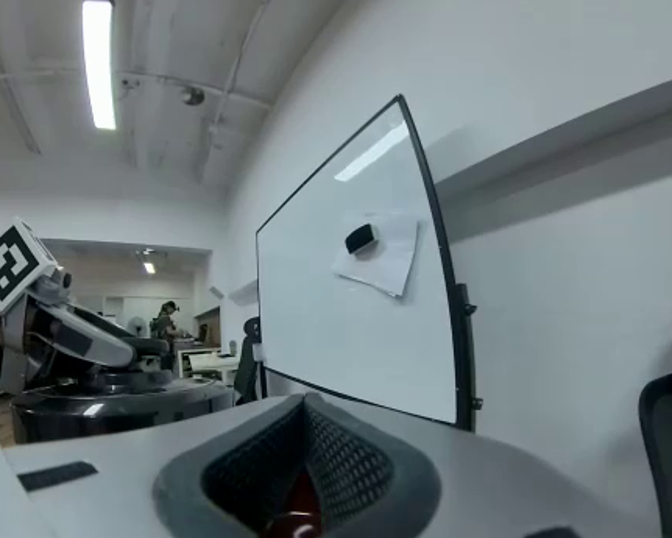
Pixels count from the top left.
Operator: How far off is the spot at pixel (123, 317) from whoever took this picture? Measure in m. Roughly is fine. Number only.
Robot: 3.1
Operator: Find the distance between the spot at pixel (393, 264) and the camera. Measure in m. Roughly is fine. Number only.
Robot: 0.6
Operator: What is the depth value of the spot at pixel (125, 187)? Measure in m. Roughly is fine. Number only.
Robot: 2.2
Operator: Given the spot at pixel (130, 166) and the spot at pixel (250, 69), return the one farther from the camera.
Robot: spot at pixel (130, 166)
